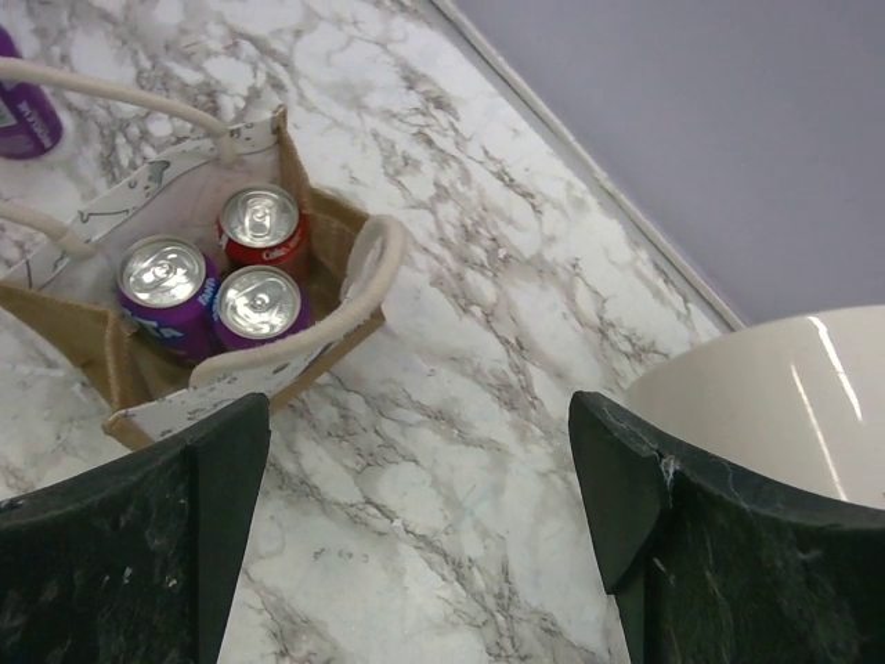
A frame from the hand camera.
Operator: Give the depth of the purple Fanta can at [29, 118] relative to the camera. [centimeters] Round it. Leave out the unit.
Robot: 45
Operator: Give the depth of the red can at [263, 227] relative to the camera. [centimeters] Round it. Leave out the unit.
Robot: 38
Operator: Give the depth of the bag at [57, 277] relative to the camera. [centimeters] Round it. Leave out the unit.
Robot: 33
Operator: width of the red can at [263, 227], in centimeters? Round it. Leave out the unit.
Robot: 6
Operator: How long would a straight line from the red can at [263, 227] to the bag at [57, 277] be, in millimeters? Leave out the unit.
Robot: 129
